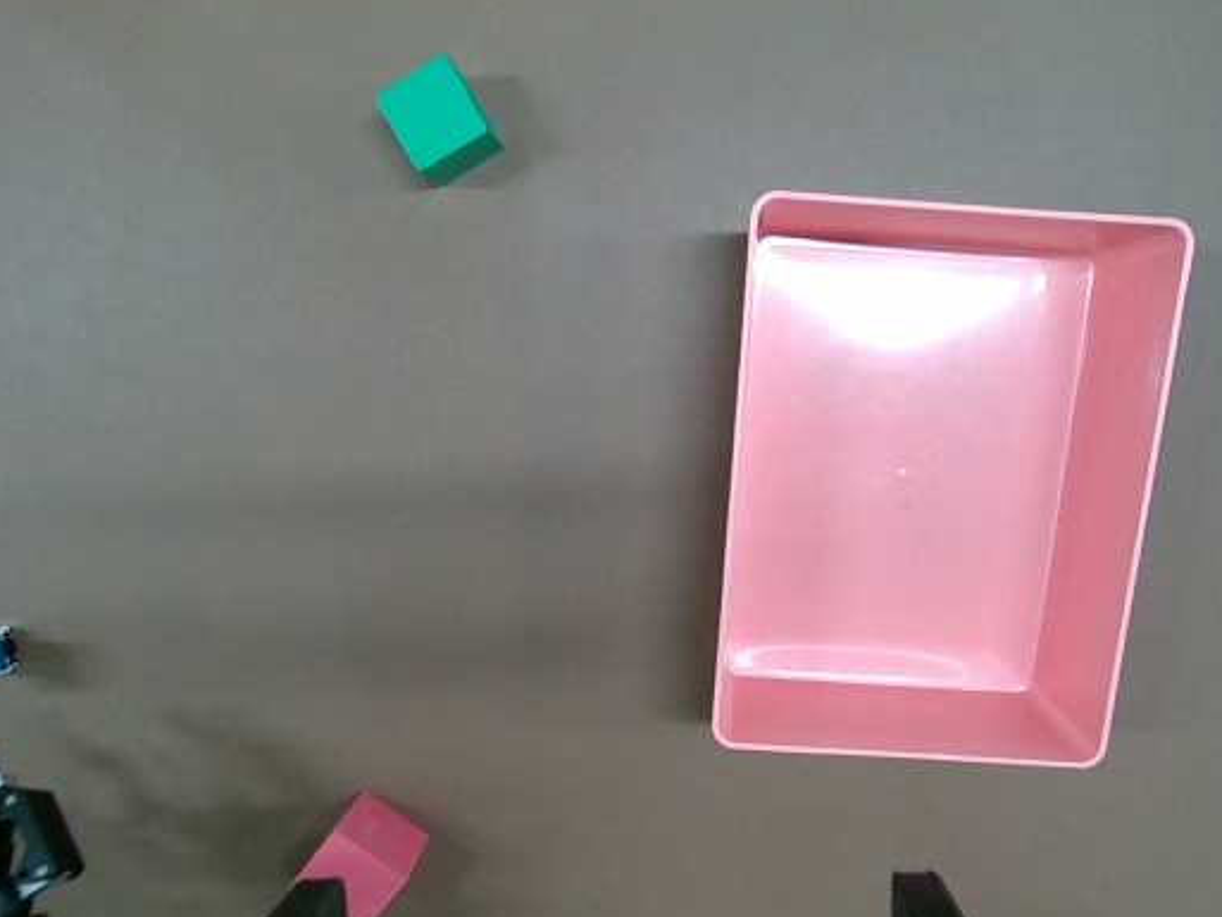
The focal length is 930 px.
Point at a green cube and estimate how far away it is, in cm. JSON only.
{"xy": [429, 108], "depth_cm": 52.6}
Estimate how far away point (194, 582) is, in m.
0.646
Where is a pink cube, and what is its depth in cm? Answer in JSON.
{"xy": [372, 851], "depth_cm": 63.4}
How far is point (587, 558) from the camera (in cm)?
63.9
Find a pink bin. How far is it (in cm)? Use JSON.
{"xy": [949, 418], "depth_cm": 61.4}
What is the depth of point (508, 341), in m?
0.606
